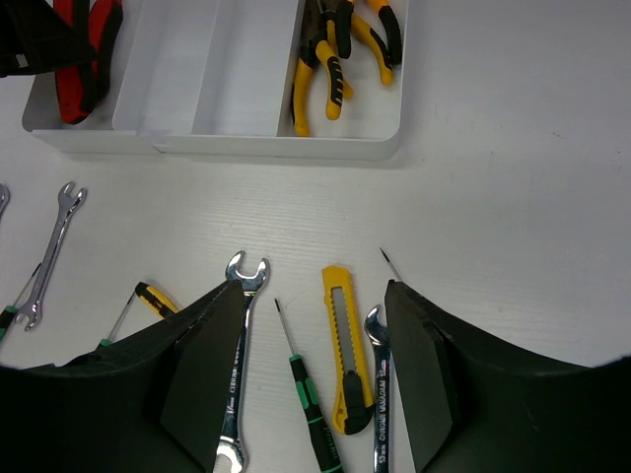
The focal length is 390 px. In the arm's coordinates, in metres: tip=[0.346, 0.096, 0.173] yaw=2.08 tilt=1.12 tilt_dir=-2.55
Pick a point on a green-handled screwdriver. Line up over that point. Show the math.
Green-handled screwdriver: at (301, 378)
Going straight down, the gripper lands at: (353, 314)
Offset right in the image ~ -0.041 m
Offset up in the image ~ -0.048 m
Image right, in the arm's axes = (cos(yaw), sin(yaw)) = (cos(2.08), sin(2.08)) = (-0.487, 0.873)
Image up, in the arm's axes = (-sin(yaw), cos(yaw)) = (-0.873, -0.487)
Move = offset right * image right + offset up * image up = -0.041 * (-0.487, 0.873) + (-0.048) * (-0.873, -0.487) = (0.062, -0.012) m
Target = tip + move = (0.346, 0.096) + (0.062, -0.012) = (0.408, 0.084) m
Distance to move = sqrt(0.062**2 + (-0.012)**2) = 0.063 m
Lined up to begin with (within 0.02 m)? 0.063 >= 0.02, so no
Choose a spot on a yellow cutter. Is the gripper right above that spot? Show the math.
Yellow cutter: at (342, 345)
Going straight down, the gripper lands at: (353, 314)
Offset right in the image ~ -0.008 m
Offset up in the image ~ -0.023 m
Image right, in the arm's axes = (cos(yaw), sin(yaw)) = (cos(2.08), sin(2.08)) = (-0.487, 0.873)
Image up, in the arm's axes = (-sin(yaw), cos(yaw)) = (-0.873, -0.487)
Move = offset right * image right + offset up * image up = -0.008 * (-0.487, 0.873) + (-0.023) * (-0.873, -0.487) = (0.024, 0.004) m
Target = tip + move = (0.346, 0.096) + (0.024, 0.004) = (0.370, 0.100) m
Distance to move = sqrt(0.024**2 + 0.004**2) = 0.024 m
Lined up (within 0.02 m)? 0.024 >= 0.02, so no
